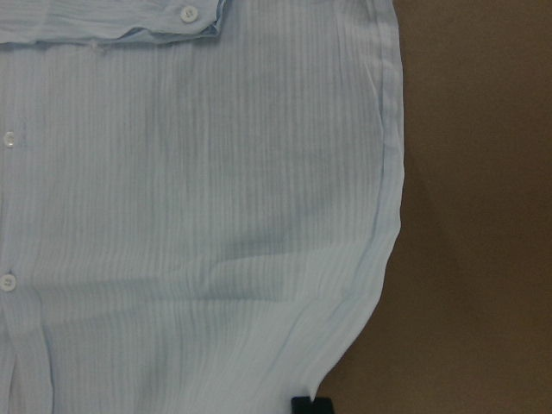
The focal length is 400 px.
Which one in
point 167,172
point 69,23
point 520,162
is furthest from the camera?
point 69,23

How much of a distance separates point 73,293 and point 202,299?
97mm

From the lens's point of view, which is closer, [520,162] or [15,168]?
[520,162]

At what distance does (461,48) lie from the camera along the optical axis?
256mm

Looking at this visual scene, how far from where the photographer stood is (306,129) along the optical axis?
269 millimetres

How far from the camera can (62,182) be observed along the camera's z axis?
296mm

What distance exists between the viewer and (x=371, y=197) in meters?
0.26

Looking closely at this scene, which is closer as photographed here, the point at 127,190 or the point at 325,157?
the point at 325,157

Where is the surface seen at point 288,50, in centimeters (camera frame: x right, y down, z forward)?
(0.8, -10.6, 27.3)

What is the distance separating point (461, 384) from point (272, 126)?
20.3cm

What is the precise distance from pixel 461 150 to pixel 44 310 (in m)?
0.31

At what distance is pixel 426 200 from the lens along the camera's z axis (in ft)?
0.83

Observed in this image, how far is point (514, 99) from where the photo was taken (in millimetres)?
249

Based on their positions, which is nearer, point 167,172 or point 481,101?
point 481,101

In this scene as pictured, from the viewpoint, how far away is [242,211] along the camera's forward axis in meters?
0.27

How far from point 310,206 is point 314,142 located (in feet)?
0.14

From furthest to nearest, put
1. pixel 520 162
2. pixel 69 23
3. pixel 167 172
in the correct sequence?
pixel 69 23 > pixel 167 172 > pixel 520 162

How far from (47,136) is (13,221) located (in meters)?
0.07

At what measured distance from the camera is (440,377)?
24.7 cm

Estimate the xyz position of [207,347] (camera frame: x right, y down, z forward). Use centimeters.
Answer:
(-4.7, 9.6, 27.0)

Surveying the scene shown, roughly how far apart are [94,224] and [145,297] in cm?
6.5

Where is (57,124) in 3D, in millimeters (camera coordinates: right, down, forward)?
(-166, -61, 301)

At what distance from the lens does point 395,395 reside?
0.823 ft
